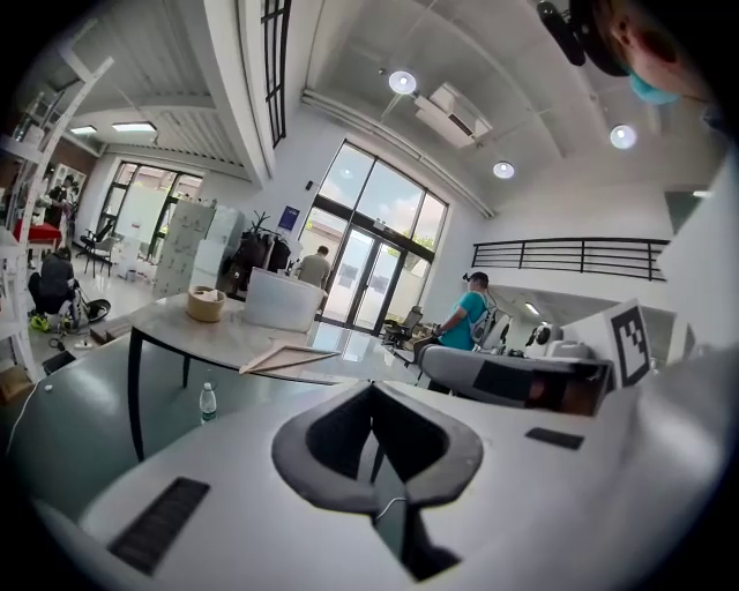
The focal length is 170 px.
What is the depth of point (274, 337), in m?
0.677
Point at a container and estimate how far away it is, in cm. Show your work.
Pixel: (280, 304)
Endpoints: (247, 293), (314, 312)
Size in pixels = √((314 − 247)² + (312 − 293)²) = 70 px
Real size ≈ 32.3 cm
Depth = focal length × real size / size in pixels = 170 × 32.3 / 70 = 78.4 cm
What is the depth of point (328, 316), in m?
4.083
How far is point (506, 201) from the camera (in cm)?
423.5
